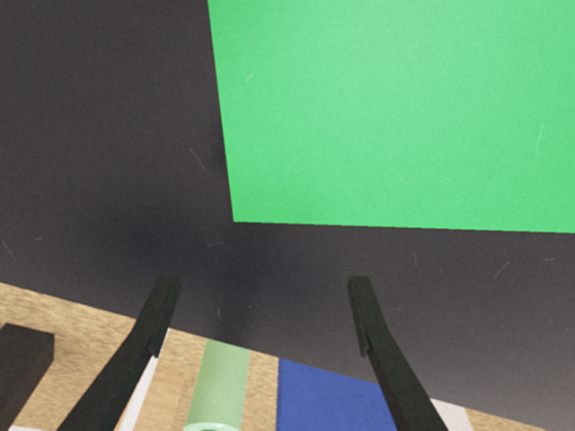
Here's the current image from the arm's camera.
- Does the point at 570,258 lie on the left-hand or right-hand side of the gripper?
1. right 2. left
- 1
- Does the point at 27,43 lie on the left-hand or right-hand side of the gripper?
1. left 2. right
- 1
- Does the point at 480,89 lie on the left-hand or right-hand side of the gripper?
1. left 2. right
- 2
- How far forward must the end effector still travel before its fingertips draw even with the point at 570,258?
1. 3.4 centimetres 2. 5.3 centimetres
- 2
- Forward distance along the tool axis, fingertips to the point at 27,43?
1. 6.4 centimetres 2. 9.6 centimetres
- 1
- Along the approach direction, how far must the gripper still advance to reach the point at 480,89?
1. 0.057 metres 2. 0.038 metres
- 1
